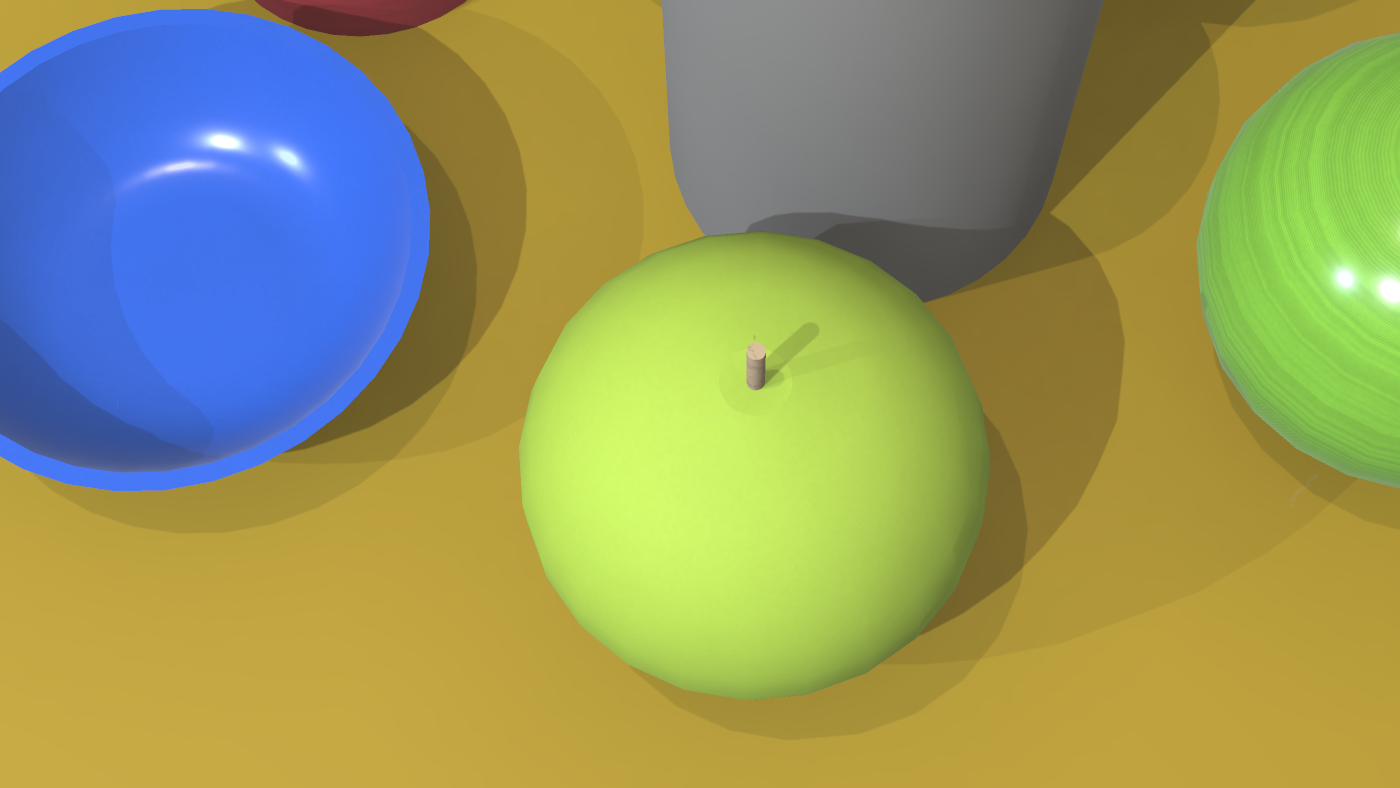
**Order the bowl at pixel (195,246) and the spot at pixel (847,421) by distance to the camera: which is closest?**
the spot at pixel (847,421)

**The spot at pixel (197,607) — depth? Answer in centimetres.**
34.8 centimeters

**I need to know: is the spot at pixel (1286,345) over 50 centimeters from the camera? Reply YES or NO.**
NO

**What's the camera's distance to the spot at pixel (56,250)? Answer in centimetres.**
36.8 centimeters

